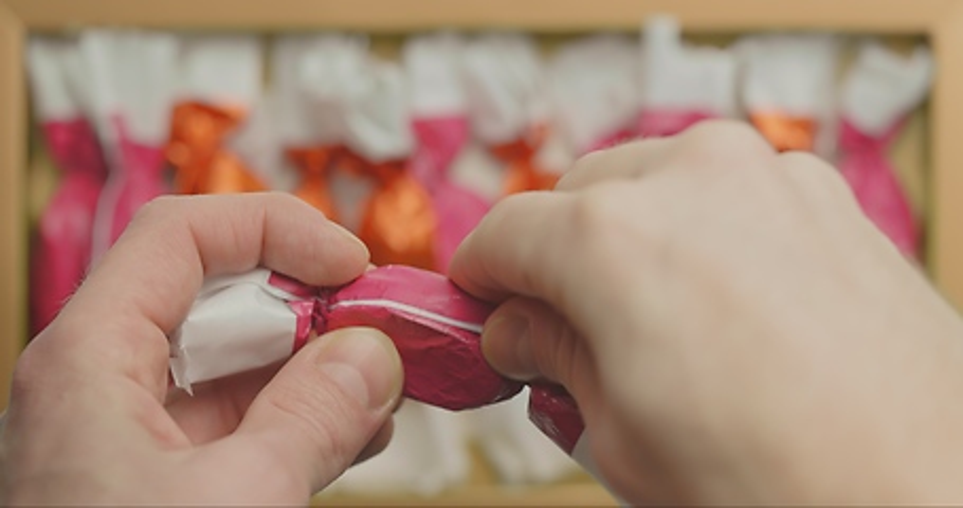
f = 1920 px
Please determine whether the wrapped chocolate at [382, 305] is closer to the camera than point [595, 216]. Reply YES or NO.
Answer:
NO
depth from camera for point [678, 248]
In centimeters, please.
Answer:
31.7 centimeters
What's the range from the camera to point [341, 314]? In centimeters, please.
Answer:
39.8 centimeters
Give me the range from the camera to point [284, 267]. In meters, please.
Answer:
0.402 meters
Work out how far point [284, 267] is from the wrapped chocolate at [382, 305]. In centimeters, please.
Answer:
2.3 centimeters
